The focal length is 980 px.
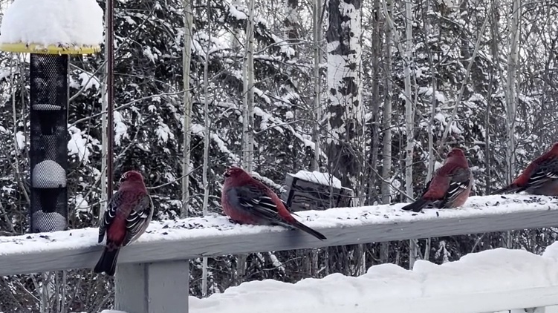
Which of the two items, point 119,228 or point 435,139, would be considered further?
point 435,139

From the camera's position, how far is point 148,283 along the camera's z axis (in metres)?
2.28

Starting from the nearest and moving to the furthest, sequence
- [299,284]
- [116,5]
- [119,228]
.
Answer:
[119,228]
[299,284]
[116,5]

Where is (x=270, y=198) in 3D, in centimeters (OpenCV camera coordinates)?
(-2, 11, 260)

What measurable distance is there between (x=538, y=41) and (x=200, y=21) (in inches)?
279

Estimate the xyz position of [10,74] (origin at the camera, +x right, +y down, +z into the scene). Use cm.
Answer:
(-310, -95, 1122)

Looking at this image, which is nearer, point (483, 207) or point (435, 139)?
point (483, 207)

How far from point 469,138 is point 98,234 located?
1289cm

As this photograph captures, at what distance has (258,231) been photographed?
8.10ft

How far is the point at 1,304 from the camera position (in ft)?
37.8

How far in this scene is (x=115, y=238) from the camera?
2.18 meters

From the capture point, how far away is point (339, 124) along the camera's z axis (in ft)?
36.4

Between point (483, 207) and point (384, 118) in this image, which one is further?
point (384, 118)

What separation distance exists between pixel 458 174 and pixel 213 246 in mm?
1169

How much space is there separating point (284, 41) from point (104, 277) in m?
3.84

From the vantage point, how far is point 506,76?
15654 mm

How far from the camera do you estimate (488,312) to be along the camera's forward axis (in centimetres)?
271

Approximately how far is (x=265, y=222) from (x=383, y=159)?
1052cm

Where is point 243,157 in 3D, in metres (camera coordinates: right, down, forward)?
(-0.47, 0.02, 12.86)

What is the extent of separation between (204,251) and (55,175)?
7.71 ft

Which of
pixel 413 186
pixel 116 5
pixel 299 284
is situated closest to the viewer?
pixel 299 284

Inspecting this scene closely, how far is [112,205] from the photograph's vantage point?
251 centimetres

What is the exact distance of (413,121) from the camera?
42.4ft
